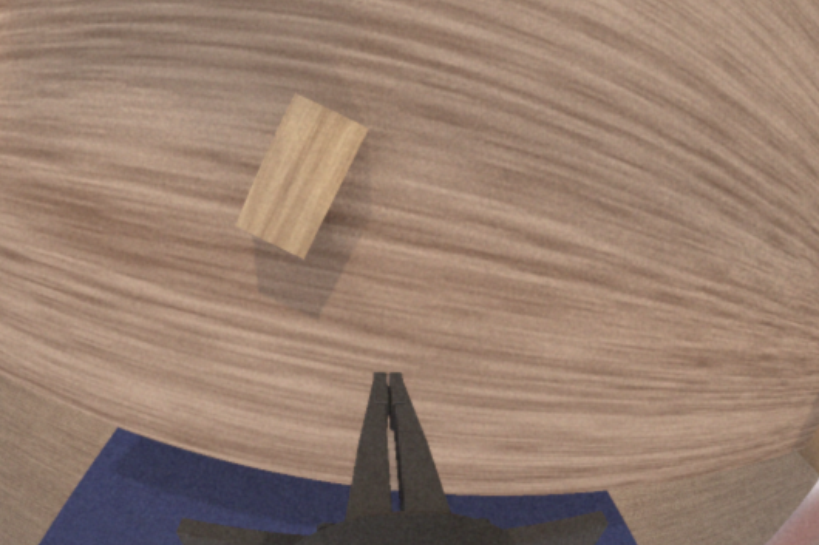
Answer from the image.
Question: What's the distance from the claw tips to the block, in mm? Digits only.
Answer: 90

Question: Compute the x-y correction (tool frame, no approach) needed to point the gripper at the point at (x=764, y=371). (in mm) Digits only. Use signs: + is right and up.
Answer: [293, -42]

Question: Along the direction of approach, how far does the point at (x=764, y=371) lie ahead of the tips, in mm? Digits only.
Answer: 20

